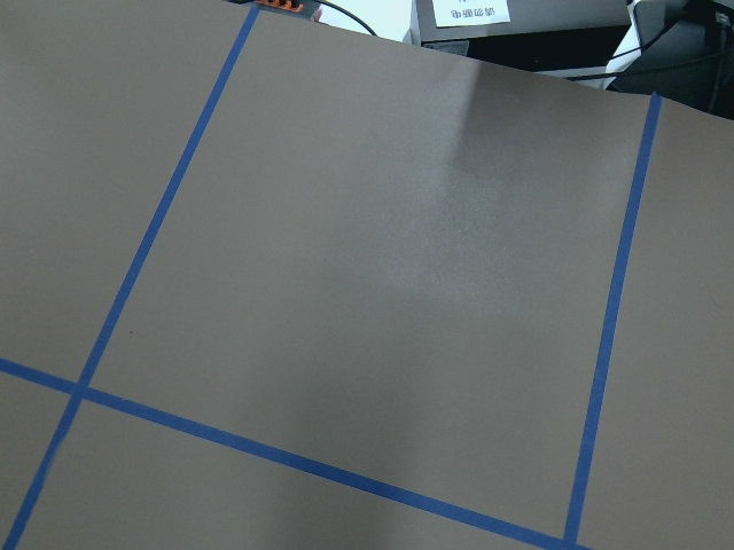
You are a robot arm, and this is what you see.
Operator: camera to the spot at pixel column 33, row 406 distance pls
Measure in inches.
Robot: 16.9 inches.
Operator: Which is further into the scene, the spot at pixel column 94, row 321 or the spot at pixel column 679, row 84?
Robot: The spot at pixel column 679, row 84.
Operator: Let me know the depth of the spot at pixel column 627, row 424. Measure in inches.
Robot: 16.3 inches.
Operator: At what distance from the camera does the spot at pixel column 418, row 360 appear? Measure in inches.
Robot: 17.1 inches.
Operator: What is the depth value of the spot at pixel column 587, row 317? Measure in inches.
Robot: 17.3 inches.
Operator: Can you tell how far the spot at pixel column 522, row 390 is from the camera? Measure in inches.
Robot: 16.7 inches.
